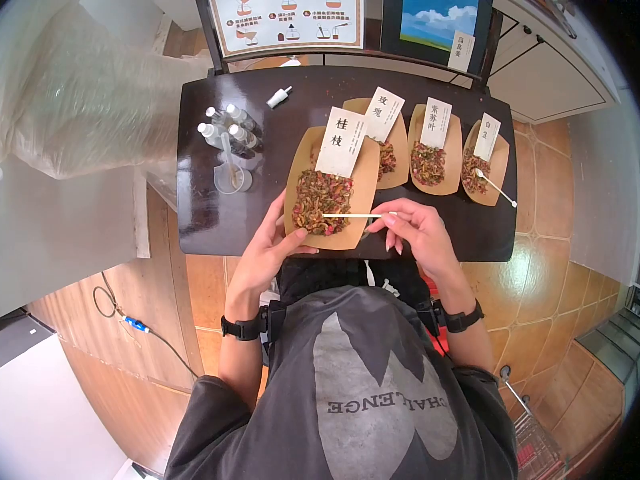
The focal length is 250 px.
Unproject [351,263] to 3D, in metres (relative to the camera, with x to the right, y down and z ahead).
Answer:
(0.064, 0.046, 0.487)

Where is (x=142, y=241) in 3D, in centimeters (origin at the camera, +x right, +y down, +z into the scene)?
(-92.7, 0.2, 104.5)

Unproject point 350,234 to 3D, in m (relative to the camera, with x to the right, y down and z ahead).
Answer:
(0.046, -0.008, 0.361)

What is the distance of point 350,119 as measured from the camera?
29.9 centimetres

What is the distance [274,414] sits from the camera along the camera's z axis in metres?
0.214

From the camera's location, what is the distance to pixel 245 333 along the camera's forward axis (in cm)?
32.7

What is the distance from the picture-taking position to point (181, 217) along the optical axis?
44.8 cm

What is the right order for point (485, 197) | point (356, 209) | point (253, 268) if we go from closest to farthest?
point (253, 268), point (356, 209), point (485, 197)

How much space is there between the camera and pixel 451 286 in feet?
0.955

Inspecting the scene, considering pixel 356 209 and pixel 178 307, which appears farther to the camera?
pixel 178 307

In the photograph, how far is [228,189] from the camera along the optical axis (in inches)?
15.94

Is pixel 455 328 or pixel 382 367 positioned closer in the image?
pixel 382 367

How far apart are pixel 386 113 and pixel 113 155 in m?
0.617

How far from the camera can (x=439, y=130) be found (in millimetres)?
408

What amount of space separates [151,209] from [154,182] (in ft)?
0.483

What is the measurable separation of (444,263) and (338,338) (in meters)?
0.173

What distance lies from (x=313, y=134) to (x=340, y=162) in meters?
0.056

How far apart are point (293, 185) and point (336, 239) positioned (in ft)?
0.328

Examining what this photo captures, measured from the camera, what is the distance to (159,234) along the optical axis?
3.412 feet

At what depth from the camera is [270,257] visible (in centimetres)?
30.4

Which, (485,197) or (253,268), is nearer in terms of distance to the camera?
(253,268)

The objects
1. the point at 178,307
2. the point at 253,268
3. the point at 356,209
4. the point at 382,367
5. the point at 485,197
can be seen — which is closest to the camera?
the point at 382,367

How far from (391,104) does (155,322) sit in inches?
59.94
